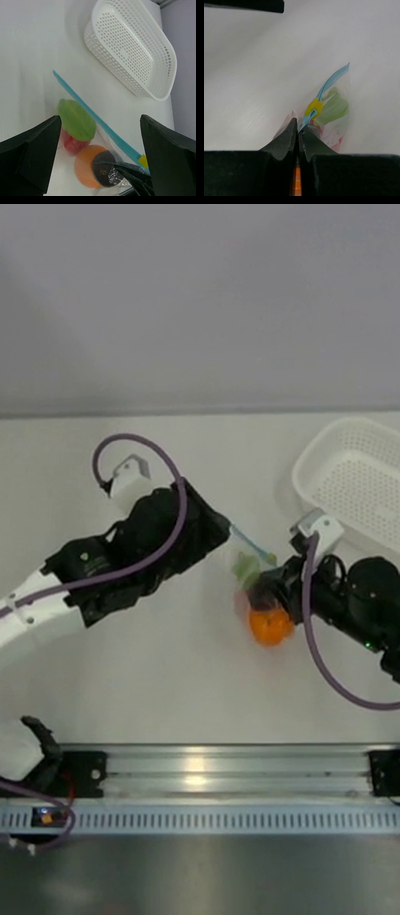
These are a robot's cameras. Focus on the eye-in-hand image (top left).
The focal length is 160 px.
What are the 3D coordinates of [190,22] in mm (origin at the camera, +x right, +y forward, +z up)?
(381, 660, 314)

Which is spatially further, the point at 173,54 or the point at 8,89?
the point at 173,54

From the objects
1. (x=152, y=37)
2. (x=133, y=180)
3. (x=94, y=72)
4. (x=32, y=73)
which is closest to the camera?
(x=133, y=180)

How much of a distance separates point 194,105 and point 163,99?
0.25 meters

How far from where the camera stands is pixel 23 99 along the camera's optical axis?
346 mm

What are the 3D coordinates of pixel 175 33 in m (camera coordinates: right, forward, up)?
(0.343, 0.712, 0.288)

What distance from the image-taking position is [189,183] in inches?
2.65

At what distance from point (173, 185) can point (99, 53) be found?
38.9cm

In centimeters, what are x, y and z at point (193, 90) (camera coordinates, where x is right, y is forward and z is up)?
(39.5, 65.9, 3.2)

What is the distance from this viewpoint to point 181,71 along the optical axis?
0.70 metres

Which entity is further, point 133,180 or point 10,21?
point 10,21

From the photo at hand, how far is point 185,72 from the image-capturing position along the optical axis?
685 mm

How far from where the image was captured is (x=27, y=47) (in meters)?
0.36

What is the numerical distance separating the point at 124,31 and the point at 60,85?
31.2 centimetres

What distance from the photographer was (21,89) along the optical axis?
34.6cm

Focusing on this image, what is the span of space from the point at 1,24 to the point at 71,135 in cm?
27.2

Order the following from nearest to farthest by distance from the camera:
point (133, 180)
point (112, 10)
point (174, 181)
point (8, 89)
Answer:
point (174, 181), point (133, 180), point (8, 89), point (112, 10)

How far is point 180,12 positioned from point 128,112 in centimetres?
51.7

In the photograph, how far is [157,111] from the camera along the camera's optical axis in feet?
2.04

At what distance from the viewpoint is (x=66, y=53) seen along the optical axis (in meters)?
0.42

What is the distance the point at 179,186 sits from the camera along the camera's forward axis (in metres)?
0.07

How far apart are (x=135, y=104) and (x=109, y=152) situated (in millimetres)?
326

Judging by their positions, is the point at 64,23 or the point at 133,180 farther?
the point at 64,23
